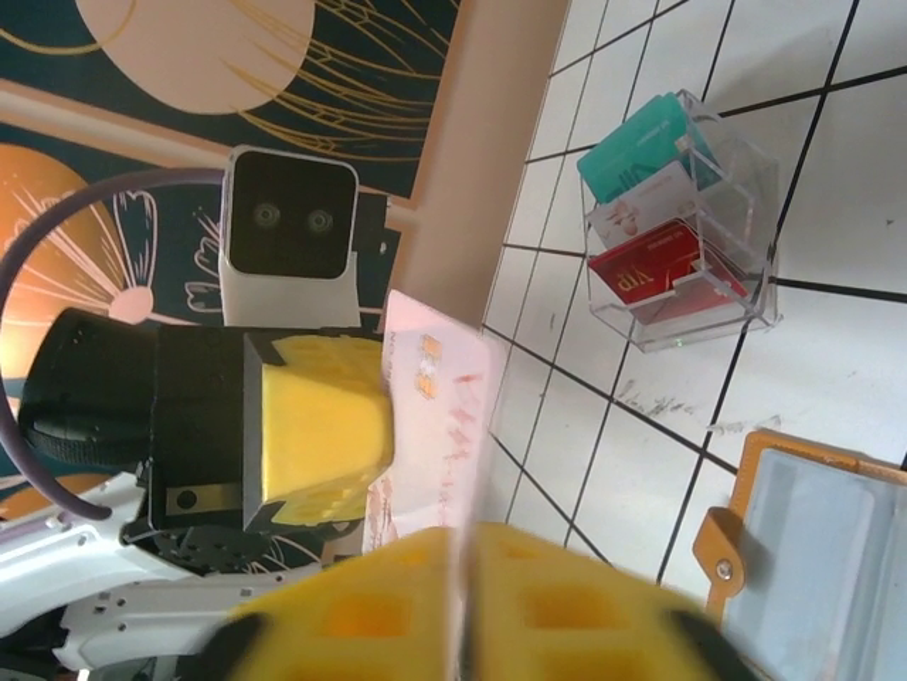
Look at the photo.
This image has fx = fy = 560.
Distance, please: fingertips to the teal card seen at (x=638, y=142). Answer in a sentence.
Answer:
It measures 29.8 cm.
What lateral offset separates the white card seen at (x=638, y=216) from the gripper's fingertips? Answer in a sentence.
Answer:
My estimate is 10.8 cm right.
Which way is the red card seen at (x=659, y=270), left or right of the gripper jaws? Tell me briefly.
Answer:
Hmm, right.
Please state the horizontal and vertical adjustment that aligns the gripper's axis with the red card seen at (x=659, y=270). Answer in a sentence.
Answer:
To center the red card seen at (x=659, y=270) on the tool axis, the gripper moves 11.5 cm right and 3.1 cm down.
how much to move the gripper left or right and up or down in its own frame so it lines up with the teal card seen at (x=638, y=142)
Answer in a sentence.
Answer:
To line the gripper up with the teal card seen at (x=638, y=142) in its own frame, it should move 10.5 cm right and 3.4 cm up.
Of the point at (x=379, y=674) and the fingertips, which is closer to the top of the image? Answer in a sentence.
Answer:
The fingertips are closer to the top edge than the point at (x=379, y=674).
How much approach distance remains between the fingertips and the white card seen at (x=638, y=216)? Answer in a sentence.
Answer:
The white card seen at (x=638, y=216) is 26.6 cm ahead.
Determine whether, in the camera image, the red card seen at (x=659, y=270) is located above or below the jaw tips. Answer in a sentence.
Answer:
The red card seen at (x=659, y=270) appears above the jaw tips in the camera image.
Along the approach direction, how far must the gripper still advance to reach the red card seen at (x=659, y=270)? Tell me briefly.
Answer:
23.7 cm forward.
